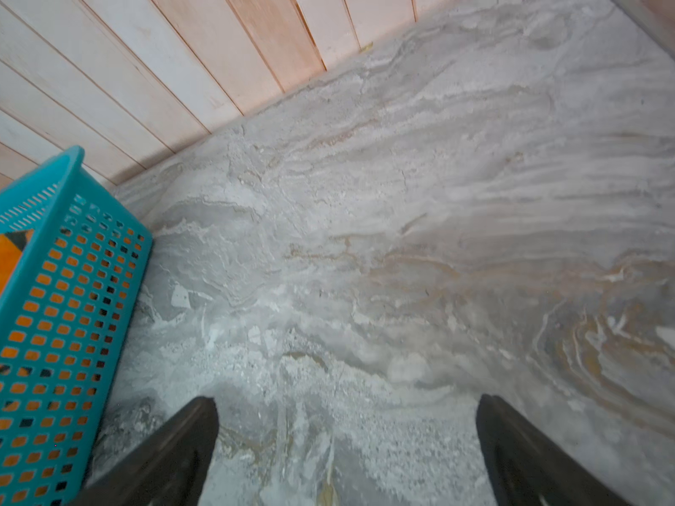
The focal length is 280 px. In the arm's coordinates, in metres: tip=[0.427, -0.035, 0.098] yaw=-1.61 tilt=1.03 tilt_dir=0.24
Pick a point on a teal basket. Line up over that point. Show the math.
Teal basket: pixel (37, 373)
Where the gripper would land: (414, 415)
Gap right in the picture ~ -0.285 m
Gap up in the picture ~ 0.025 m
Picture right, in the arm's axes = (cos(yaw), sin(yaw)) = (cos(-1.61), sin(-1.61)) = (-0.039, -0.999)
Picture up, in the arm's axes = (-sin(yaw), cos(yaw)) = (0.999, -0.039)
Move = gap right * picture right + gap up * picture up = -0.285 * (-0.039, -0.999) + 0.025 * (0.999, -0.039) = (0.036, 0.284) m
New position = tip + move = (0.427, -0.035) + (0.036, 0.284) = (0.463, 0.249) m
Length of the move = sqrt(0.036**2 + 0.284**2) = 0.286 m
Lined up to begin with (within 0.02 m)? 0.286 >= 0.02, so no
